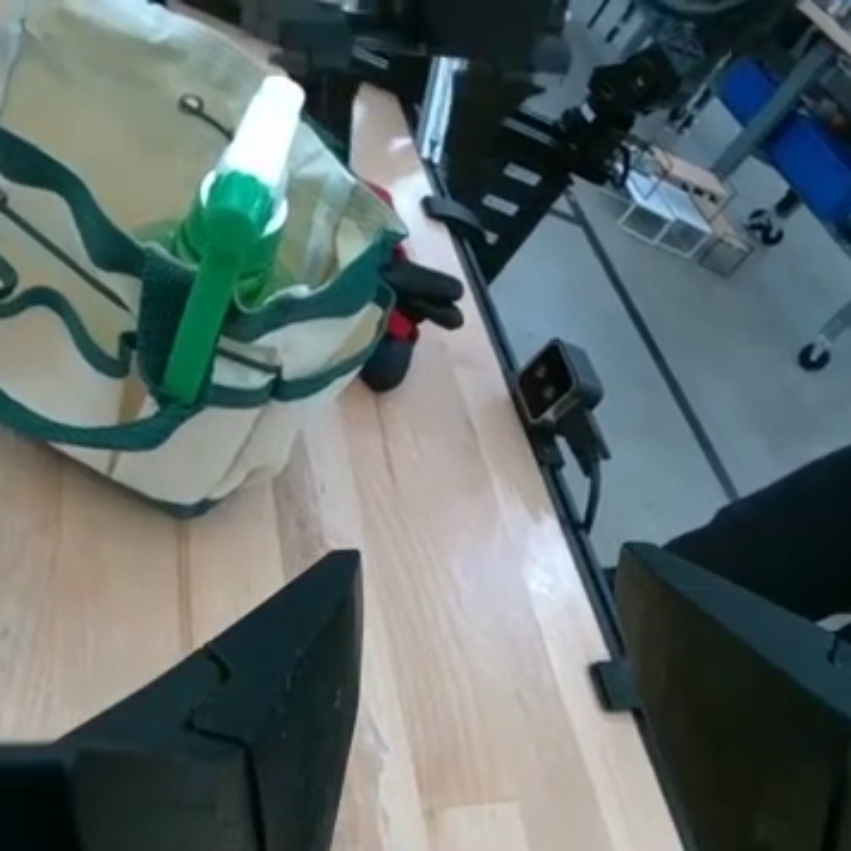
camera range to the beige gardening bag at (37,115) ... 0.329 metres
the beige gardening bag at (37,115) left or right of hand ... left
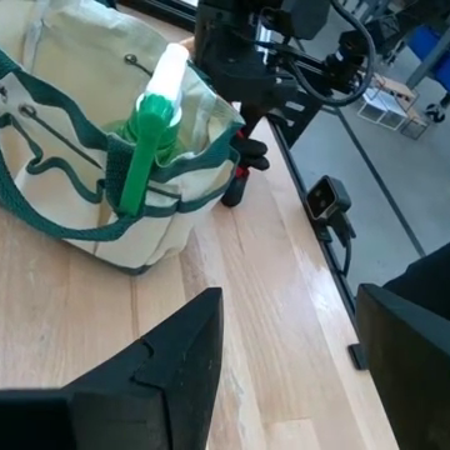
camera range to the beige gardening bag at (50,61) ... 0.328 metres
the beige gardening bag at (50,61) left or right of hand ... left
